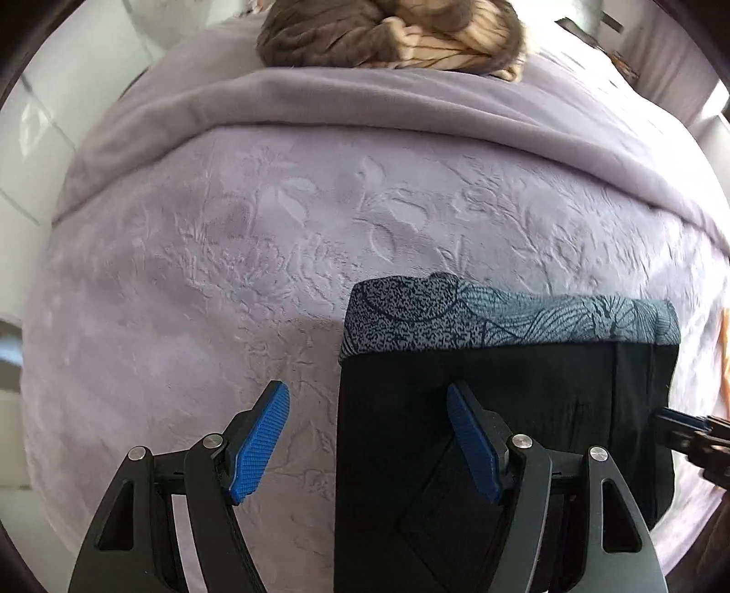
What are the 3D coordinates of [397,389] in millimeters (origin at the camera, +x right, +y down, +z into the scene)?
(13, 34, 115)

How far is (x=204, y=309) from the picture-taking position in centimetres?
16.5

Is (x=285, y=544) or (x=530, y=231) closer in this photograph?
(x=285, y=544)

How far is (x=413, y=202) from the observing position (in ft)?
0.608

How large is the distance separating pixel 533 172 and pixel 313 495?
0.295 m

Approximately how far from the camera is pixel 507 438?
0.073 m

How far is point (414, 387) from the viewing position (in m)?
0.115

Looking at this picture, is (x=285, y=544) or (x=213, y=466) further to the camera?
(x=285, y=544)

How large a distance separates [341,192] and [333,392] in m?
0.132

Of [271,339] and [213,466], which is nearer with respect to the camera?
[213,466]

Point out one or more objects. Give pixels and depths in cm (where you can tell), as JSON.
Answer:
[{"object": "black pants", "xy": [502, 411]}, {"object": "crumpled brown garment", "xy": [387, 36]}, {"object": "blue-grey patterned band", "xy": [502, 319]}, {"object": "lilac bedspread", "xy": [227, 256], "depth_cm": 17.4}]

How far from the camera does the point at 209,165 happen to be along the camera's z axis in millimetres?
191

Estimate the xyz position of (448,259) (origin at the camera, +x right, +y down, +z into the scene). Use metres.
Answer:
(0.053, -0.032, 0.174)

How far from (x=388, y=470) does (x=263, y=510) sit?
8.3 cm

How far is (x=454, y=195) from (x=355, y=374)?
0.489 feet

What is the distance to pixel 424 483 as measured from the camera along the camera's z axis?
10.2 centimetres

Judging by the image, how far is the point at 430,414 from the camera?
0.363 ft

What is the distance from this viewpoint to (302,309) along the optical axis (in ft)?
0.534
